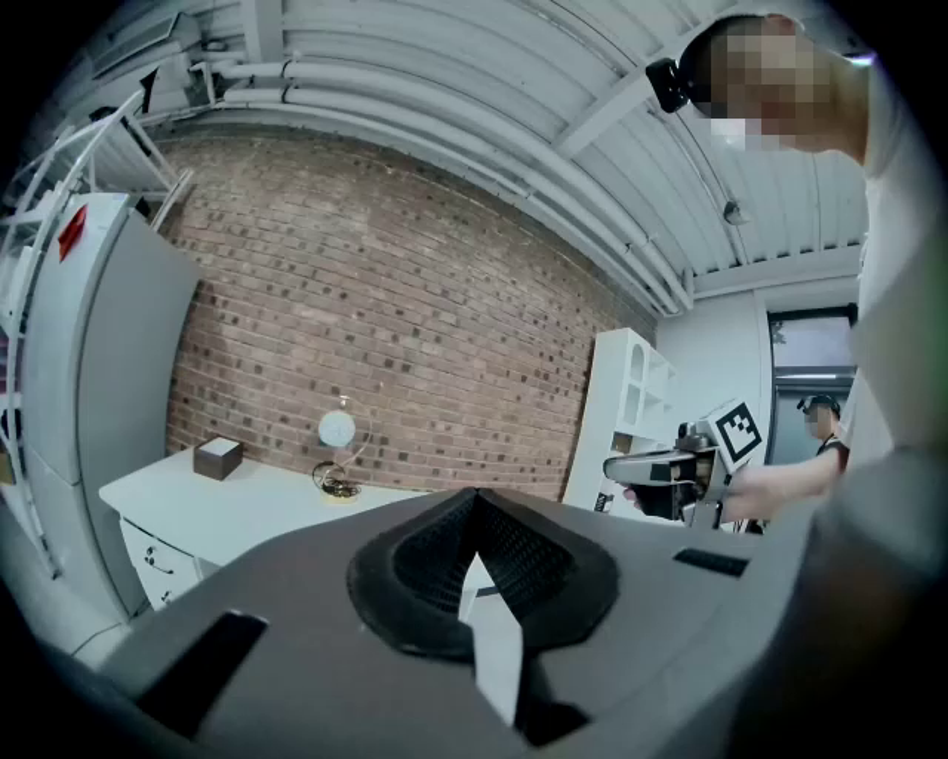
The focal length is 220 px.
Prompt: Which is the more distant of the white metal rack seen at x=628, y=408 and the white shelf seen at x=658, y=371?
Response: the white shelf

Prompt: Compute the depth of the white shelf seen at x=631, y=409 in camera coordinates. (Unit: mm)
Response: about 1320 mm

